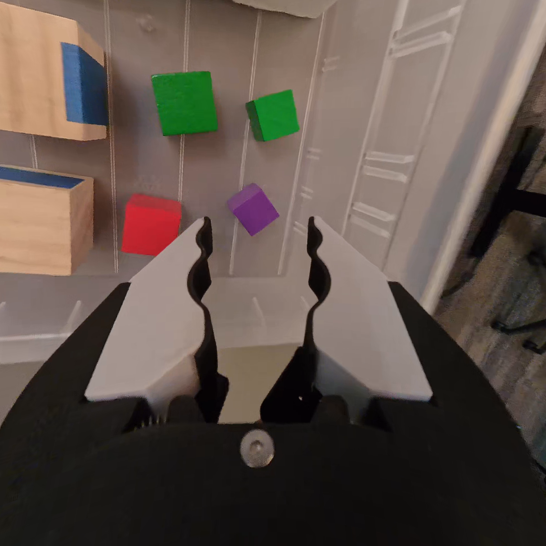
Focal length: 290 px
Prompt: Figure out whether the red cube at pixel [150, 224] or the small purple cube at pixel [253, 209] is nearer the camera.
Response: Should be the red cube.

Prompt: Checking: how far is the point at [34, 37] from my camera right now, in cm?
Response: The camera is 8.6 centimeters from the point at [34, 37].

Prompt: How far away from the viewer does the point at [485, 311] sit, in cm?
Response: About 159.6 centimeters from the camera.

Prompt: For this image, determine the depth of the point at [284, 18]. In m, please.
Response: About 0.137 meters.

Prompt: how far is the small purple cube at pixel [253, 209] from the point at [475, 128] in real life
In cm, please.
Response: 10.2 centimeters

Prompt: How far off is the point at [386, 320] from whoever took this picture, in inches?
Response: Somewhere near 3.2 inches.

